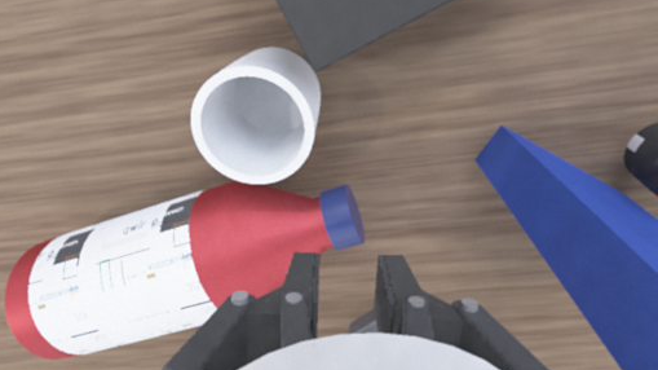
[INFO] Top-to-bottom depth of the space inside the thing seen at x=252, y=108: 2 inches
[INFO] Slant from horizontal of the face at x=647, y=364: 90°
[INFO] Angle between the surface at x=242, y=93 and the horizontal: 2°
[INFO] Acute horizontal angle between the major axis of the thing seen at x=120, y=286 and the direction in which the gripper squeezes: 22°
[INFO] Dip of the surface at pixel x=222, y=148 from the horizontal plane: 90°
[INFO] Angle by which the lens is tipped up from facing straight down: 27°
